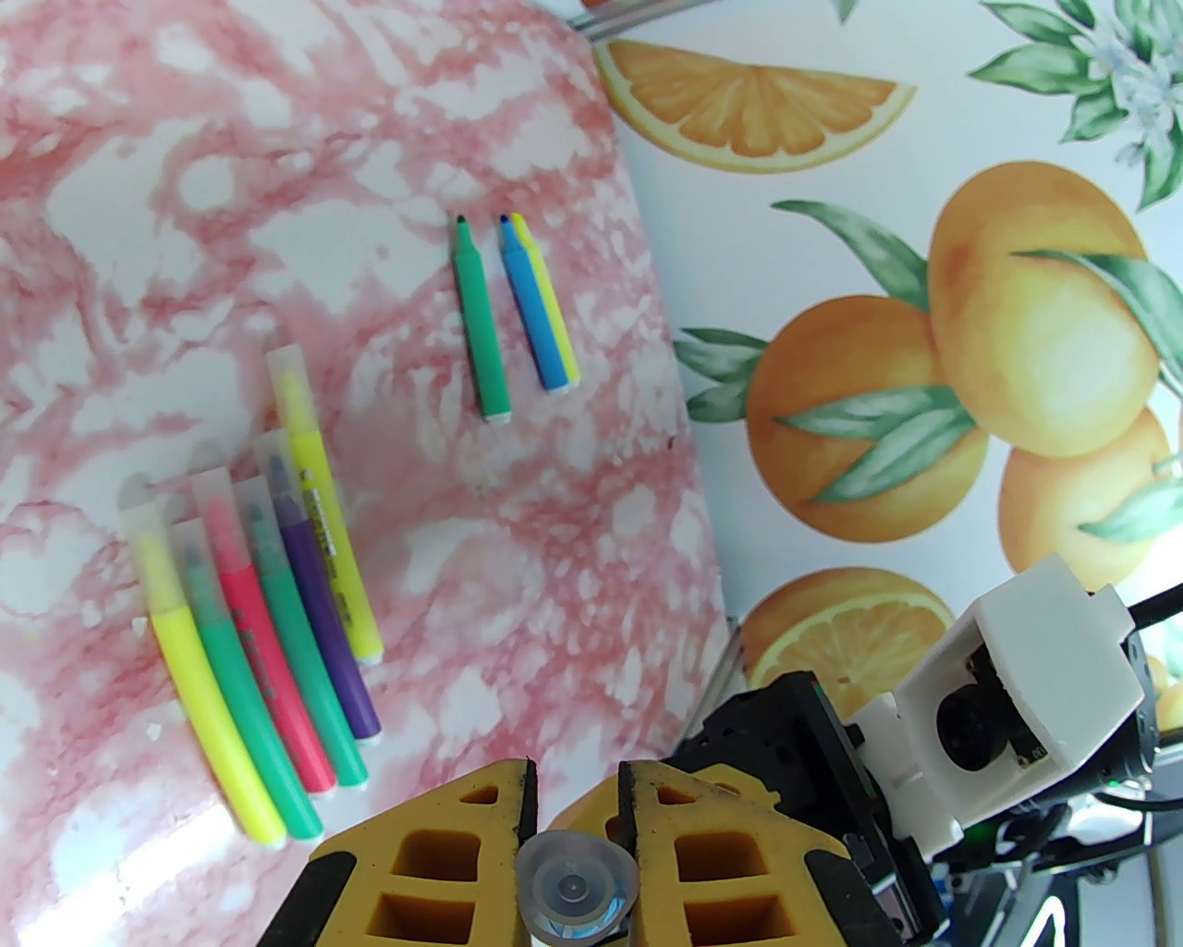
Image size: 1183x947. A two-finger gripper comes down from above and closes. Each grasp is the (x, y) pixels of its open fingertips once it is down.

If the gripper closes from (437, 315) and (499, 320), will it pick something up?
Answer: Yes

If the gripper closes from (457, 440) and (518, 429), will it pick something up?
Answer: No

